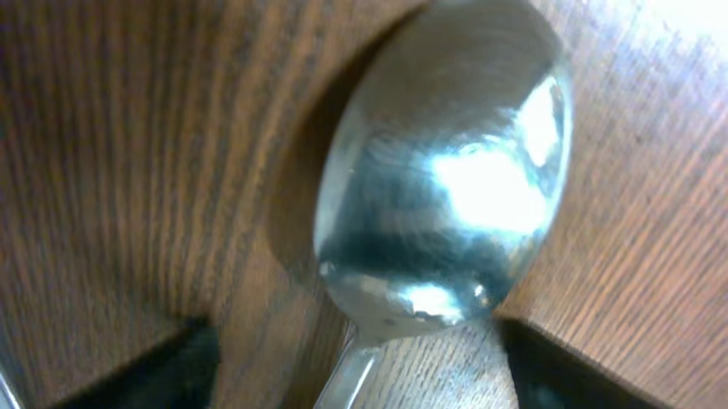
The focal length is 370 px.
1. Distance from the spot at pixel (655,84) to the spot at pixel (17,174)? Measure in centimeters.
12.8 centimeters
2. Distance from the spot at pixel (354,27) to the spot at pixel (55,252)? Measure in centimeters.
8.5 centimeters
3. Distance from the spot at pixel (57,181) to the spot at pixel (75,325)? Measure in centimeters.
4.2 centimeters
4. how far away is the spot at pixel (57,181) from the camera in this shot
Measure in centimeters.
7.7 centimeters
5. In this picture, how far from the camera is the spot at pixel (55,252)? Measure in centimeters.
8.5 centimeters
